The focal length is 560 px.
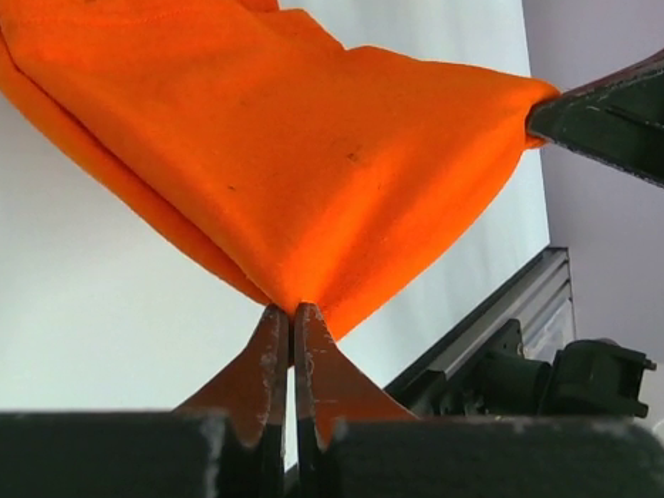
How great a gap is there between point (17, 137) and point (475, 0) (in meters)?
0.522

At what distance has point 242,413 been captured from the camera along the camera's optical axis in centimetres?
7.6

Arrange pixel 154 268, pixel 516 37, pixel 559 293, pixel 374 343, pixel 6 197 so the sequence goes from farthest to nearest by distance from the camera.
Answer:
1. pixel 559 293
2. pixel 516 37
3. pixel 374 343
4. pixel 154 268
5. pixel 6 197

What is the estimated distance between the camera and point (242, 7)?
0.293 metres

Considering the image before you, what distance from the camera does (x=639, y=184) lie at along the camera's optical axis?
0.750 meters

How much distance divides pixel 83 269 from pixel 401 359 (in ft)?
1.017

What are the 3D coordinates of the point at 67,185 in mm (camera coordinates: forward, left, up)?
(258, 127, 30)

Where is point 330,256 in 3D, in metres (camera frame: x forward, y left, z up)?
(0.161, 0.001, -0.002)

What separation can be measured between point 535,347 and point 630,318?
0.186m

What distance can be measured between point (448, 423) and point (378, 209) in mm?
147

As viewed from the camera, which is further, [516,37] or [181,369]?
[516,37]

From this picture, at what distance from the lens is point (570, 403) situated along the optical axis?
0.515 m

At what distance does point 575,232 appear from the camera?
81.9 cm

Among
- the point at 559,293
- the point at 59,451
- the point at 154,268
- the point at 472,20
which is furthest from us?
the point at 559,293

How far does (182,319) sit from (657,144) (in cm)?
25.7

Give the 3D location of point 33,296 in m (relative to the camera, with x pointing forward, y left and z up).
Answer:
(0.245, 0.137, -0.022)

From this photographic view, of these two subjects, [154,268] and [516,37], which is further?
[516,37]

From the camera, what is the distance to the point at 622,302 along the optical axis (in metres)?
0.813

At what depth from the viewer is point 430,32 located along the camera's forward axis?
533 mm

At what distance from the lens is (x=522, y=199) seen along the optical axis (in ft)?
2.366

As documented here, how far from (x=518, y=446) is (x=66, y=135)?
199mm

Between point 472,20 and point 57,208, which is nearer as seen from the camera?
point 57,208

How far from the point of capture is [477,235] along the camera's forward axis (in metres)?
0.616
